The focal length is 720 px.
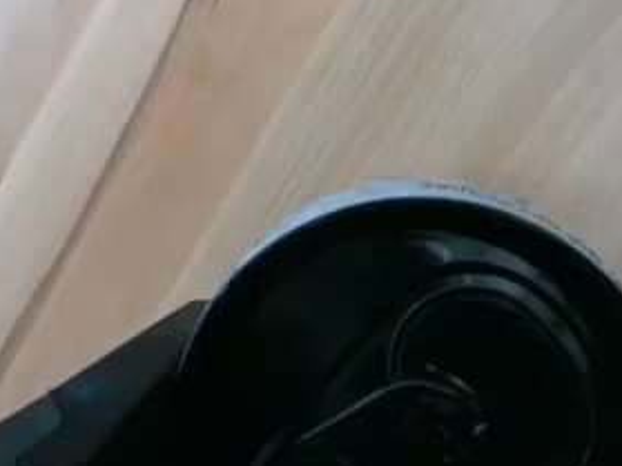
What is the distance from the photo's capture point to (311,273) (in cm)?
8.0

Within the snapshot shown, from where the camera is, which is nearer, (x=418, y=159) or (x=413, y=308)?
(x=413, y=308)

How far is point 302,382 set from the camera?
8.1 centimetres

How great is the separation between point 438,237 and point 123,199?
238mm

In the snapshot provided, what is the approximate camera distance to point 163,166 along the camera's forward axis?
0.294 metres

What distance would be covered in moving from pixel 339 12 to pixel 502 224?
216 millimetres

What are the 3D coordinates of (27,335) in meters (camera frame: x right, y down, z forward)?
(-0.118, 0.043, 0.309)

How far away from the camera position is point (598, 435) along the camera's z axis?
0.253 feet

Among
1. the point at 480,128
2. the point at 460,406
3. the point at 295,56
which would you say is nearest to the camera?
the point at 460,406

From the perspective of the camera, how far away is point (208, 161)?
28.9 cm

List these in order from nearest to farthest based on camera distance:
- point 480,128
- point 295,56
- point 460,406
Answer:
point 460,406
point 480,128
point 295,56

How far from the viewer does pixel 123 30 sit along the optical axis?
11.59 inches

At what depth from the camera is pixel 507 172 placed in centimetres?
22.5

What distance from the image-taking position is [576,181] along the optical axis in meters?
0.221

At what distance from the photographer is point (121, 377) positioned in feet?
0.265

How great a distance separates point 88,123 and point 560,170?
0.188 metres

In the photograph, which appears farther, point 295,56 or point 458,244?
point 295,56

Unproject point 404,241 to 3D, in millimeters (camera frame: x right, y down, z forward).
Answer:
(10, 1, 79)

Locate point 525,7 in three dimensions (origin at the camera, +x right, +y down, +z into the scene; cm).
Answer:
(6.7, -7.1, 22.1)

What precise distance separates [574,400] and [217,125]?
0.230 m

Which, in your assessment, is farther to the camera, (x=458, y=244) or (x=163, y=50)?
(x=163, y=50)

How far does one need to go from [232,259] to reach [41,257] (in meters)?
0.105

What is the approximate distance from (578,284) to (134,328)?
0.809 ft
